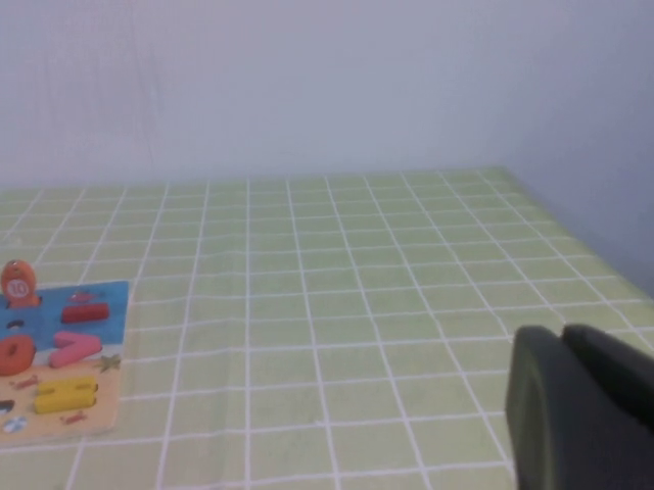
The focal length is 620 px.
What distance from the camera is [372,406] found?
381mm

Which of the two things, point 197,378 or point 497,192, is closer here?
point 197,378

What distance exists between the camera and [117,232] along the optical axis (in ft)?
2.03

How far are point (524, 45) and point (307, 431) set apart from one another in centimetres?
52.3

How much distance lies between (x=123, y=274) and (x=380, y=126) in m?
0.34

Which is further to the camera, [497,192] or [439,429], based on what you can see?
[497,192]

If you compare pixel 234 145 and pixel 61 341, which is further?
pixel 234 145

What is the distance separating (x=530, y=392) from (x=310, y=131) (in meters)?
0.63

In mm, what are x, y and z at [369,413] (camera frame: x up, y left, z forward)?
(-99, -31, 376)

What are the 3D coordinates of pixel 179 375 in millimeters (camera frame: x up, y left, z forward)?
(-82, 93, 412)

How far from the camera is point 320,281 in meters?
0.52

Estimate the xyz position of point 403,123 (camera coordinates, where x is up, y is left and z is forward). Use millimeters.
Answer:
(151, -98, 720)

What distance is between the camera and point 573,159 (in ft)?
2.48

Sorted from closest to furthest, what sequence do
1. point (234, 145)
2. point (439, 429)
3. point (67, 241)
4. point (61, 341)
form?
point (439, 429)
point (61, 341)
point (67, 241)
point (234, 145)

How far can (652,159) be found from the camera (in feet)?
2.49

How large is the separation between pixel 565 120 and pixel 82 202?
0.56m

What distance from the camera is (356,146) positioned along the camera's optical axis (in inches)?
28.69

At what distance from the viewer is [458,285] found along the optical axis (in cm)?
51.0

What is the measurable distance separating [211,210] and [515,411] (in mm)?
573

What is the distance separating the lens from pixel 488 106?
720mm

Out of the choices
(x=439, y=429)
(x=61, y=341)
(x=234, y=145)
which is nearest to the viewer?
(x=439, y=429)

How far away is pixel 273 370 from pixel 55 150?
431mm

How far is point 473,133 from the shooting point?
2.407 feet
